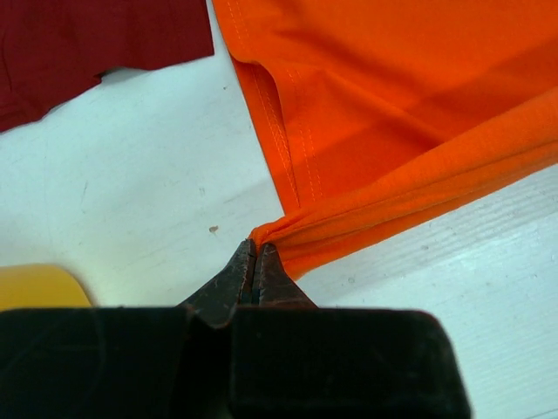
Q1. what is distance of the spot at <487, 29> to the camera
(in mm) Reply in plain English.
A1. That's 212 millimetres.

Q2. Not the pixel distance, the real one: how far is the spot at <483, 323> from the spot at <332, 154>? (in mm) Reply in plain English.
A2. Approximately 152 millimetres.

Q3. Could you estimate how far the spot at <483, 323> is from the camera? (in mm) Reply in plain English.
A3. I'd estimate 228 millimetres.

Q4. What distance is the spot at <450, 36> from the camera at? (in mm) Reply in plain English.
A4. About 216 millimetres.

